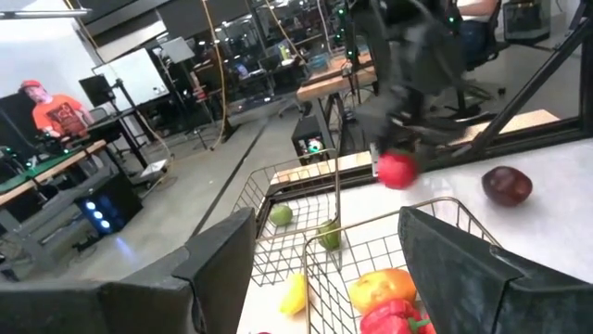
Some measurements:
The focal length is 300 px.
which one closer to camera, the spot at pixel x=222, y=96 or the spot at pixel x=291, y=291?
spot at pixel x=291, y=291
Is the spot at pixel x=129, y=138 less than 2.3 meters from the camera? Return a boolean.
False
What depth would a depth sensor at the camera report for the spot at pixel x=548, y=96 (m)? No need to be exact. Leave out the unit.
2.4
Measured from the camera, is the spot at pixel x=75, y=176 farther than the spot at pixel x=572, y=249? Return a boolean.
True
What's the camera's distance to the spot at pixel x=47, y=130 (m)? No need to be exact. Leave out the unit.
3.3
